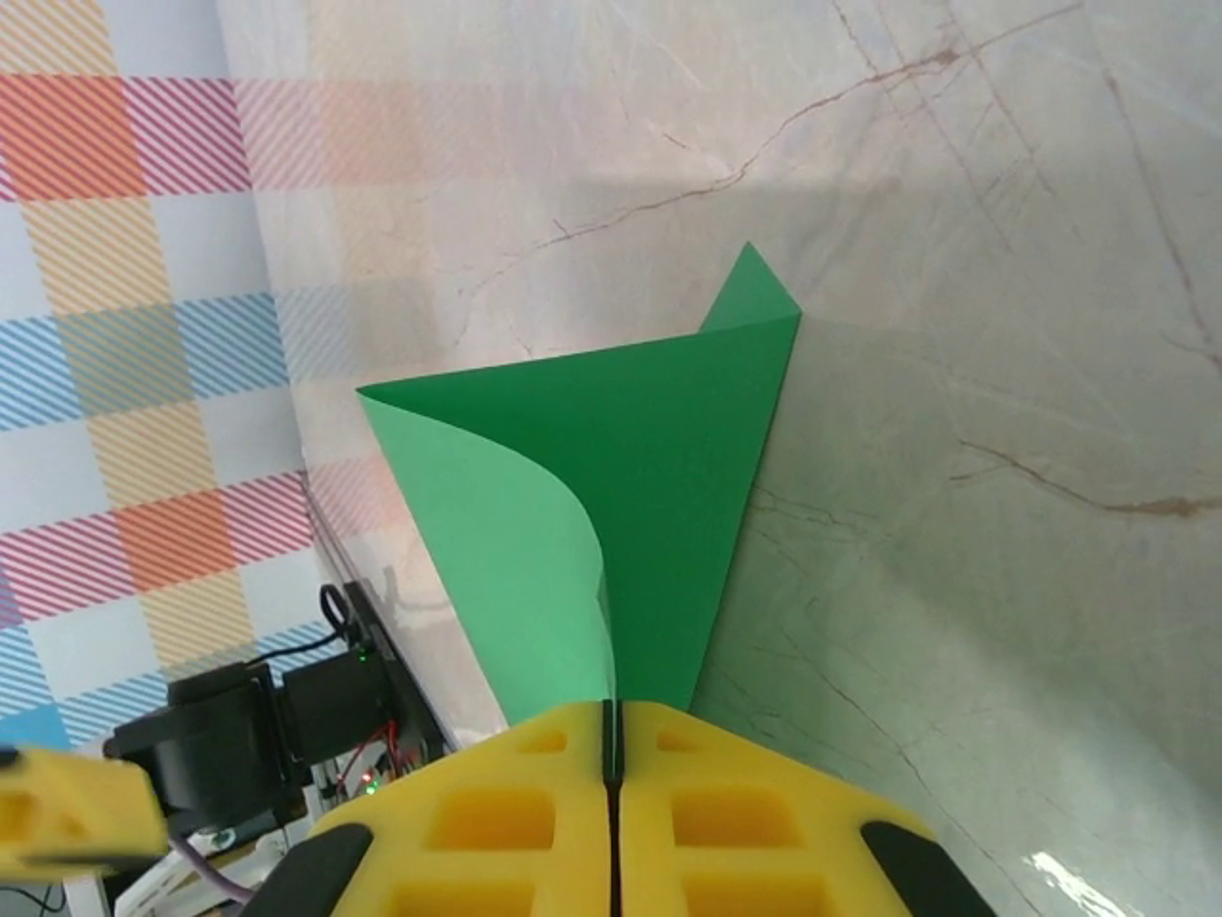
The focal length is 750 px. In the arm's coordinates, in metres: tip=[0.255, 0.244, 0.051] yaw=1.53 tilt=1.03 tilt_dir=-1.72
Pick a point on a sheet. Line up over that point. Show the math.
Sheet: pixel (669, 497)
Where the gripper would land: (865, 632)
Error right in the picture ≈ -0.022 m
Error up in the picture ≈ 0.019 m
Picture right, in the arm's axes = (cos(yaw), sin(yaw)) = (cos(1.53), sin(1.53)) = (0.041, 0.999)
Picture up, in the arm's axes = (-sin(yaw), cos(yaw)) = (-0.999, 0.041)
Move = error right × picture right + error up × picture up = -0.022 × (0.041, 0.999) + 0.019 × (-0.999, 0.041) = (-0.020, -0.021) m
New position = tip + move = (0.255, 0.244) + (-0.020, -0.021) = (0.235, 0.223) m
Distance to move = √((-0.020)² + (-0.021)²) = 0.029 m
Lined up already (within 0.02 m)? 0.029 ≥ 0.02, so no
